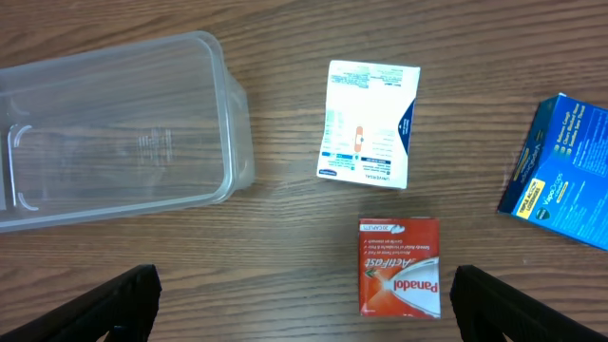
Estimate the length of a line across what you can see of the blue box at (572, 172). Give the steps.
Physical size ≈ 10.9 cm
Endpoints: (552, 230), (596, 107)
Apparent size = √((596 − 552)² + (230 − 107)²) = 131 px
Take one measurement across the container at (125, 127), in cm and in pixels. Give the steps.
Physical size ≈ 13.4 cm
Endpoints: (107, 49), (130, 215)
Apparent size = √((130 − 107)² + (215 − 49)²) = 168 px
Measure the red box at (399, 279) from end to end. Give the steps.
Physical size ≈ 8.4 cm
Endpoints: (399, 219), (399, 315)
Apparent size = 315 − 219 = 96 px
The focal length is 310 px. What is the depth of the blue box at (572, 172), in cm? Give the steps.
Distance from the camera = focal length × physical size / apparent size = 310 × 10.9 / 131 = 25.8 cm
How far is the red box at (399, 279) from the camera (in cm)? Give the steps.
Distance from the camera = focal length × physical size / apparent size = 310 × 8.4 / 96 = 27.1 cm
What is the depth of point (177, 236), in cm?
33.5
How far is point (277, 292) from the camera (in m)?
0.32
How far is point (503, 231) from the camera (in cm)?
29.1
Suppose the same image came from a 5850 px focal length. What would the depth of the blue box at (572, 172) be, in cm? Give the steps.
Distance from the camera = focal length × physical size / apparent size = 5850 × 10.9 / 131 = 486.8 cm
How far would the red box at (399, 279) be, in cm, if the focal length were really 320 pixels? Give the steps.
Distance from the camera = focal length × physical size / apparent size = 320 × 8.4 / 96 = 28.0 cm
